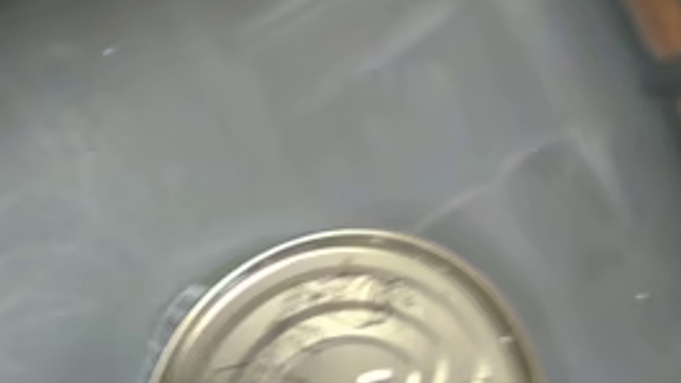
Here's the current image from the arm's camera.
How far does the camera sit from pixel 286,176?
18.1 centimeters.
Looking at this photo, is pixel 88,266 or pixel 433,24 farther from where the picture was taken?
Pixel 433,24.
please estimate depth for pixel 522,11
19.9 centimeters.
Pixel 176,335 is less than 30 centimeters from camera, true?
Yes.
